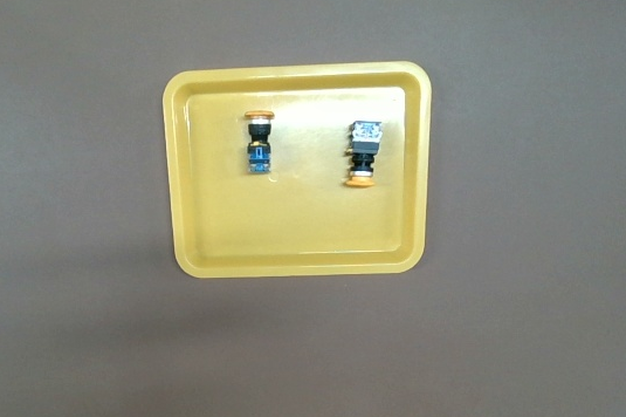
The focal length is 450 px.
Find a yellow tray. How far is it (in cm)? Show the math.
Location: (287, 220)
Edges: (168, 174), (425, 166)
Apparent size = sqrt((425 - 168)^2 + (174 - 166)^2) = 257 px
Real size: about 33.1 cm
Depth = focal length * real size / apparent size = 450 * 33.1 / 257 = 58.0 cm
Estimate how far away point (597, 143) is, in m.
0.58
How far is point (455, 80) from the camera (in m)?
0.57
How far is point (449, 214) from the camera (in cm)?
60.7
